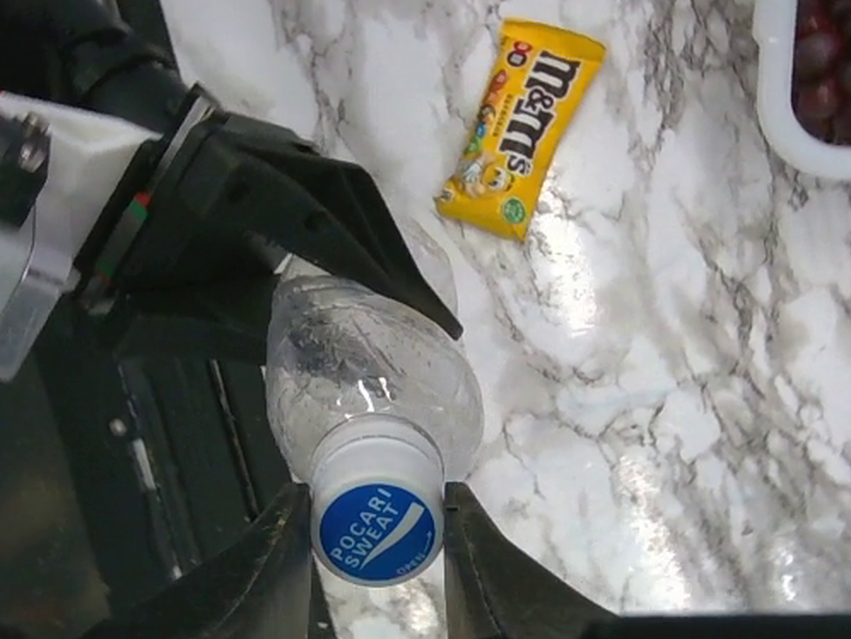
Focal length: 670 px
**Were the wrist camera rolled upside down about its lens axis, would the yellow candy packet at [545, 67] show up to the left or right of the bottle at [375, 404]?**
left

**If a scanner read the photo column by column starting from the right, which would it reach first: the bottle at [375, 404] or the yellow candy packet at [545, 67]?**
the yellow candy packet

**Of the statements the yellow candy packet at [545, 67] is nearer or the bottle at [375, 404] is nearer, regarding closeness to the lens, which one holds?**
the bottle is nearer

